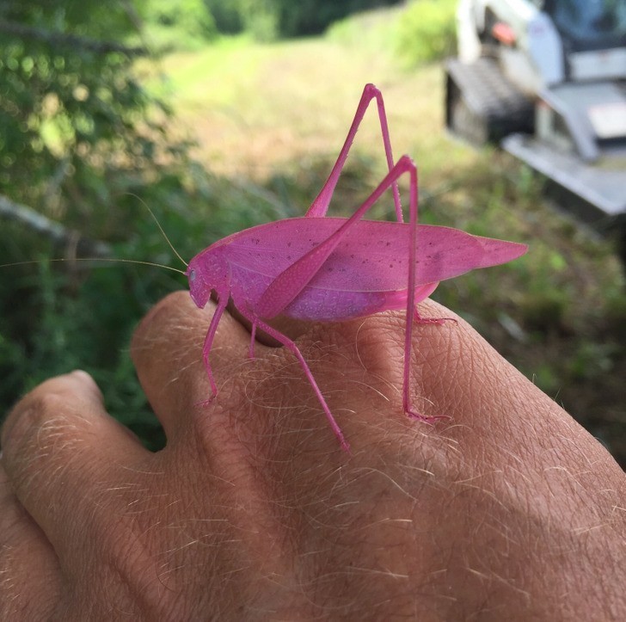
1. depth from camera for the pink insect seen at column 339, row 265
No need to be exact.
13 centimetres
